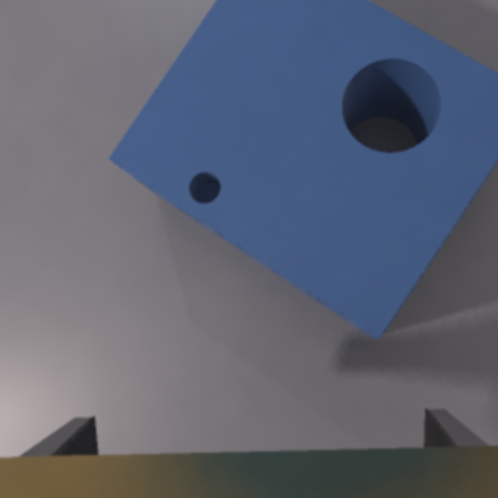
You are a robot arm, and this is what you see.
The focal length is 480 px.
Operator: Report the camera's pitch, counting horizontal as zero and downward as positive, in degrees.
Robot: 76°.
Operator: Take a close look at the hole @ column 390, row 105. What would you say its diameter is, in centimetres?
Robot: 4 centimetres.
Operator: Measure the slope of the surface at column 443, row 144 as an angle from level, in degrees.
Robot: 0°.
